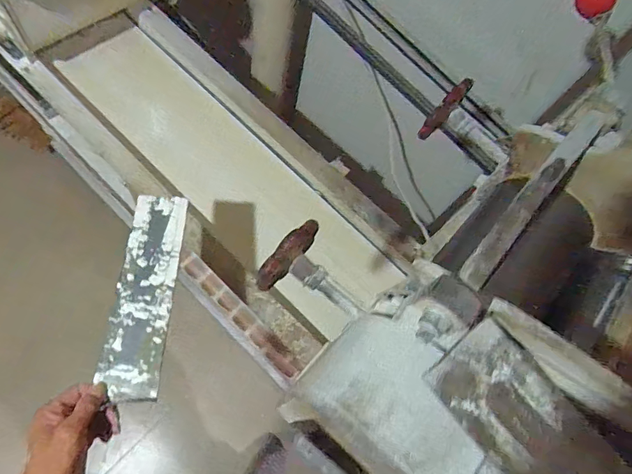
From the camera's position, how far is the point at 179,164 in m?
1.035

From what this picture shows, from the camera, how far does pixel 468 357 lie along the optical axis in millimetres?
316

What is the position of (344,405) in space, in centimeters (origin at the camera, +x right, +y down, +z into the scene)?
(2.2, 12.6, 31.3)

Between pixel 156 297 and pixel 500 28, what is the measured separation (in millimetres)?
803

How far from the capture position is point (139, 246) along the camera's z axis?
24.11 inches

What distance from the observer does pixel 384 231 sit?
0.888m

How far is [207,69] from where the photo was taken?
1060 millimetres

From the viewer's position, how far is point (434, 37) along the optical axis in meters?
0.911

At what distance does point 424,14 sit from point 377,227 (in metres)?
0.477

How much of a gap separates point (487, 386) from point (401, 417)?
69mm

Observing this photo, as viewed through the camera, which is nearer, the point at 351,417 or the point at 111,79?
the point at 351,417

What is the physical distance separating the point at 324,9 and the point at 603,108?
0.772 meters

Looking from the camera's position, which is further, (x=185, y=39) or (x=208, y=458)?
(x=208, y=458)

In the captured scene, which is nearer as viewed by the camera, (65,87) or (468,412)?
(468,412)

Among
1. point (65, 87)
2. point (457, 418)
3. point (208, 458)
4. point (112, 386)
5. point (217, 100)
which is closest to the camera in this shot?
point (457, 418)

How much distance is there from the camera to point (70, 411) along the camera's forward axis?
19.08 inches

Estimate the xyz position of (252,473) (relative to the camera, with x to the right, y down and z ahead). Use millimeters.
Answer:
(-191, 710, 1252)

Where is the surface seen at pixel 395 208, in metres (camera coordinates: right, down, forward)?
(0.197, -0.070, 1.032)

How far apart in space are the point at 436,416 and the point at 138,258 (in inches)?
18.36

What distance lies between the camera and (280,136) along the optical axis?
39.17 inches

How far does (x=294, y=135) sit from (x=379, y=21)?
1.077 ft

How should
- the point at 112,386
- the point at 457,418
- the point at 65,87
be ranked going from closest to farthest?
the point at 457,418
the point at 112,386
the point at 65,87

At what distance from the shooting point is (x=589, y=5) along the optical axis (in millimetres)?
455
